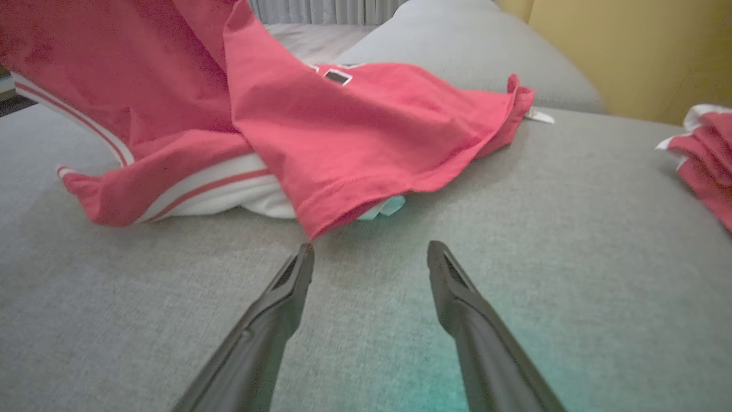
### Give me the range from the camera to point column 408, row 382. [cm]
11.0 cm

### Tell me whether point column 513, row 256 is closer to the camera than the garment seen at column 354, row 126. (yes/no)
yes

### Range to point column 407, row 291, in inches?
5.3 in

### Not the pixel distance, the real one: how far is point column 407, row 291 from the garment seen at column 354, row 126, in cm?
10.2 cm

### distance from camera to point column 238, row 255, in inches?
6.0 in

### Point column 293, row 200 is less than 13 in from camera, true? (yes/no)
yes

